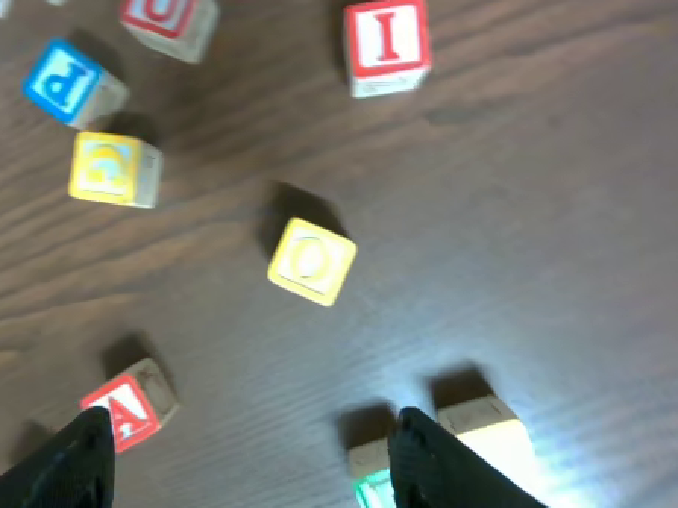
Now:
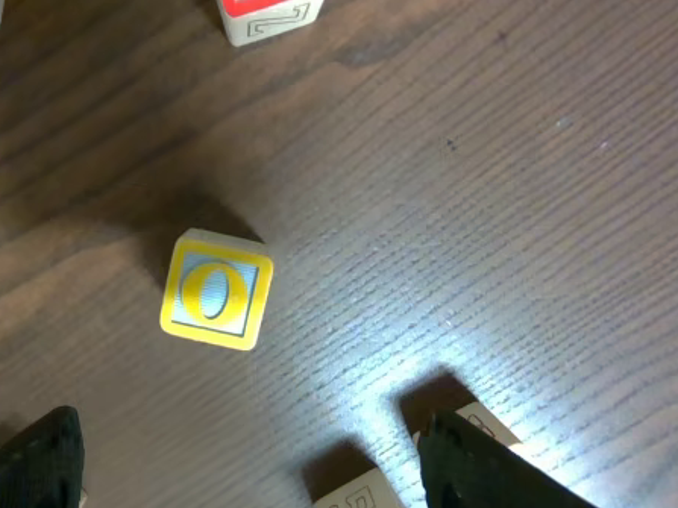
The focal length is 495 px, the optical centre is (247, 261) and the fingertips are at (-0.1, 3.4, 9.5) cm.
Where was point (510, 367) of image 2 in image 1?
[525, 374]
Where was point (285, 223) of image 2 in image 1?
[367, 228]
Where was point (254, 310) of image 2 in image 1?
[336, 278]
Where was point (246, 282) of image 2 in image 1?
[334, 258]
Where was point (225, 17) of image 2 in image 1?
[351, 77]
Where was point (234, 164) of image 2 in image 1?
[337, 180]
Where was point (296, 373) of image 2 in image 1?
[355, 341]
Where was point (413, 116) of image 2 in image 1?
[475, 167]
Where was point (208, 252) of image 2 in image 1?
[312, 231]
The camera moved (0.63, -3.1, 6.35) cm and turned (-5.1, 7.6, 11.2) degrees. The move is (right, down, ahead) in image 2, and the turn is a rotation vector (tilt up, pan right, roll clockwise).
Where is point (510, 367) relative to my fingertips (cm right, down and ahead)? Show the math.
Match in image 1: (525, 374)
Lens distortion: small
With the camera's turn undone = (525, 374) rotated by (5.1, -7.6, -11.2) degrees = (453, 277)
Shift in y = 277 − 367 = -90 px
Pixels from centre = 277 − 261 = 16 px
Depth = (focal length × move down − pixels from centre × move ahead) / shift = (495 × (-3.1) − 16 × 6.35) / (-90) = (-1534.5 − 101.6) / (-90) = -1636.1 / (-90) = 18.2 cm
Right of the camera = (x − centre x) × depth / focal length = (510 − 247) × 18.2 / 495 = 9.7 cm
Down from the camera = (y − centre y) × depth / focal length = (367 − 261) × 18.2 / 495 = 3.9 cm
From the fingertips = (right, down, depth) − fingertips = (9.7, 3.9, 18.2) − (-0.1, 3.4, 9.5) = (9.8, 0.5, 8.7) cm
Between the fingers? no
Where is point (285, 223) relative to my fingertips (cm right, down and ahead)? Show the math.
Match in image 1: (367, 228)
Lens distortion: small
With the camera's turn undone = (367, 228) rotated by (5.1, -7.6, -11.2) degrees = (288, 169)
Shift in y = 169 − 223 = -54 px
Pixels from centre = 169 − 261 = -92 px
Depth = (focal length × move down − pixels from centre × move ahead) / shift = (495 × (-3.1) − (-92) × 6.35) / (-54) = (-1534.5 − (-584.2)) / (-54) = -950.3 / (-54) = 17.6 cm
Right of the camera = (x − centre x) × depth / focal length = (285 − 247) × 17.6 / 495 = 1.4 cm
Down from the camera = (y − centre y) × depth / focal length = (223 − 261) × 17.6 / 495 = -1.4 cm
From the fingertips = (right, down, depth) − fingertips = (1.4, -1.4, 17.6) − (-0.1, 3.4, 9.5) = (1.5, -4.8, 8.1) cm
Between the fingers? no
